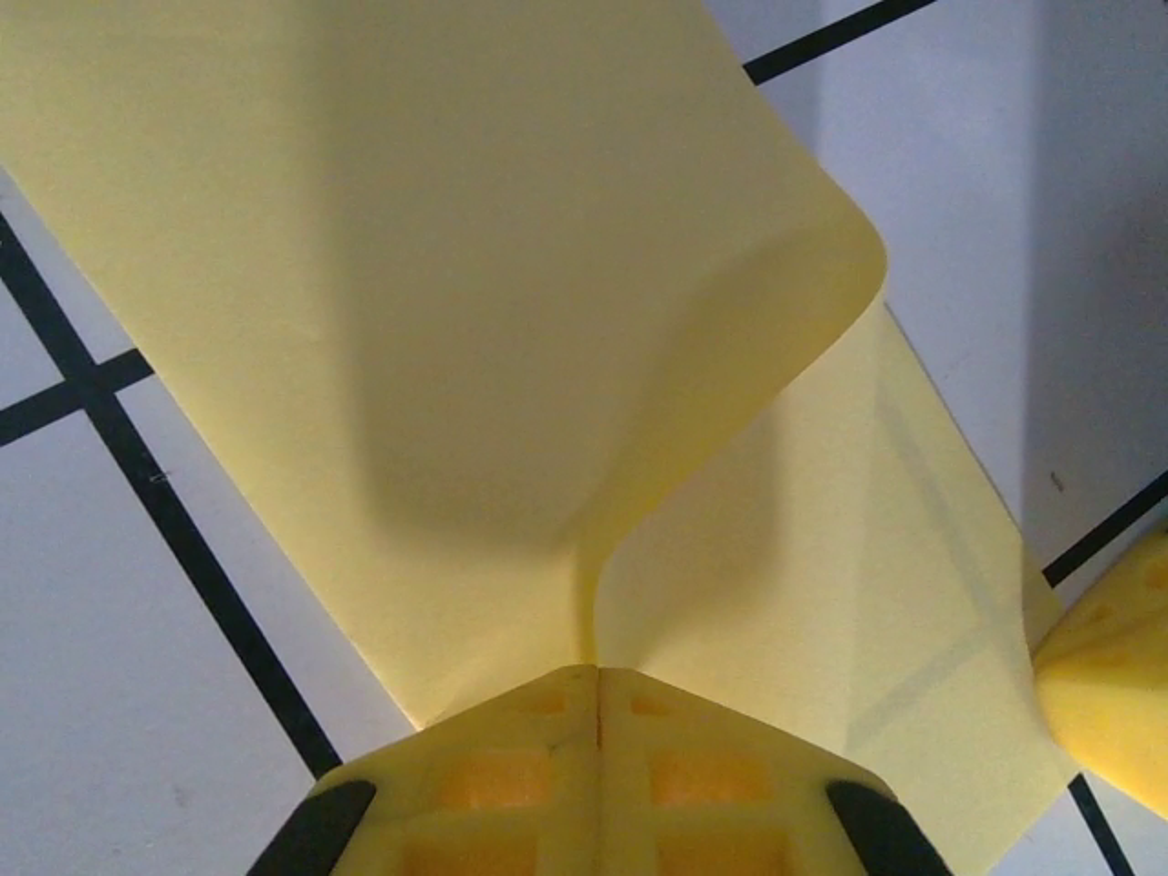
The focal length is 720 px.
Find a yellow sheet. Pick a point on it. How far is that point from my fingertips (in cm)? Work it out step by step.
Where the fingertips would meet: pixel (591, 705), depth ≈ 9.4 cm
Yellow sheet: pixel (468, 269), depth ≈ 10.2 cm
Ahead = object depth - fingertip depth = 10.2 - 9.4 = 0.8 cm
Right of the fingertips ≈ -1.7 cm
Down from the fingertips ≈ -5.9 cm
Straight-line distance = sqrt(ahead^2 + right^2 + down^2) = sqrt(0.8^2 + (-1.7)^2 + (-5.9)^2) = 6.2 cm
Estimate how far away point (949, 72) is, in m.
0.125
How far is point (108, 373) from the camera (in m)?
0.089
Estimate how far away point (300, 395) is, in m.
0.095
